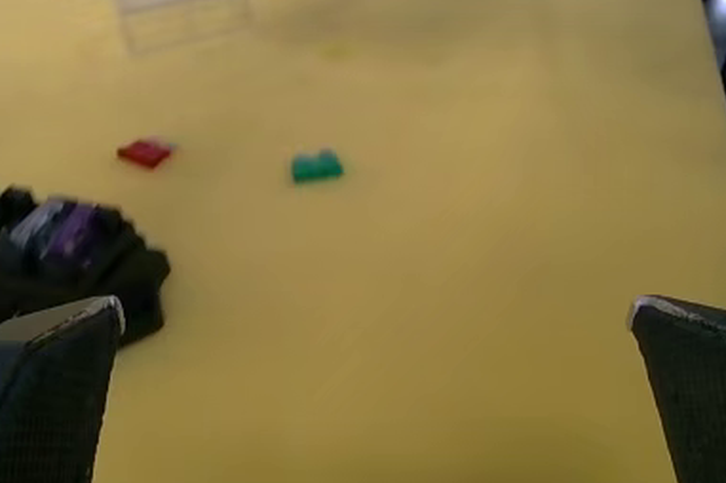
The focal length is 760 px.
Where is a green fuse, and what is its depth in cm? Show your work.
Position in the image: (308, 168)
Edge pixels: (291, 170), (339, 162)
Size in the image = √((339 - 291)² + (170 - 162)²) = 49 px
Real size ≈ 1.8 cm
Depth = focal length · real size / size in the image = 760 · 1.8 / 49 = 27.9 cm
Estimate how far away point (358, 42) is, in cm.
35.9
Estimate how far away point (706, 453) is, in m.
0.083
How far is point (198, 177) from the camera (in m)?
0.285
